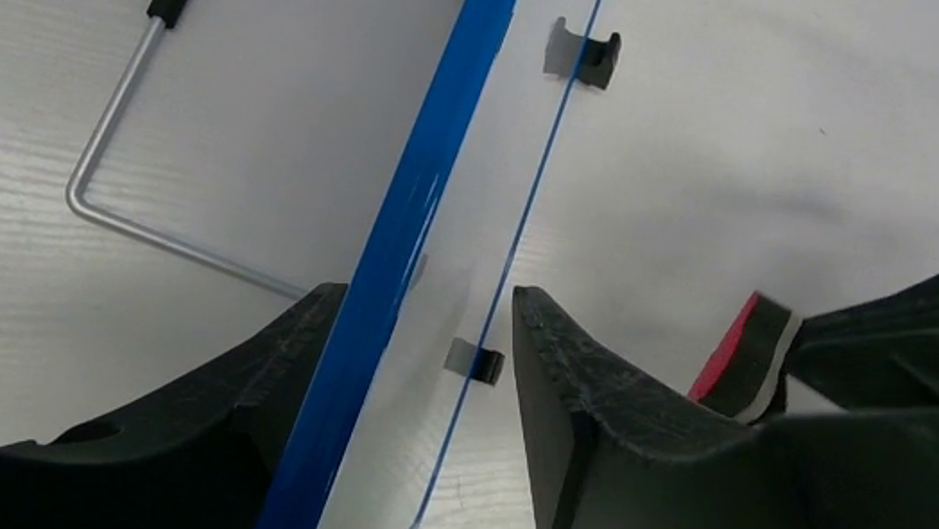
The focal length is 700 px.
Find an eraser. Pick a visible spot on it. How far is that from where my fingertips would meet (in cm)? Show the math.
Where the fingertips would meet: at (429, 298), depth ≈ 14.9 cm
Eraser: at (748, 354), depth ≈ 22.8 cm
Ahead = object depth − fingertip depth = 22.8 − 14.9 = 7.9 cm
Right of the fingertips ≈ 10.1 cm
Down from the fingertips ≈ 2.7 cm
Total distance = √(ahead² + right² + down²) = √(7.9² + 10.1² + 2.7²) = 13.1 cm
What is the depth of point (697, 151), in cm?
35.9
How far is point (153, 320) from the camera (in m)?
0.241
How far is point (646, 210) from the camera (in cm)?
34.1
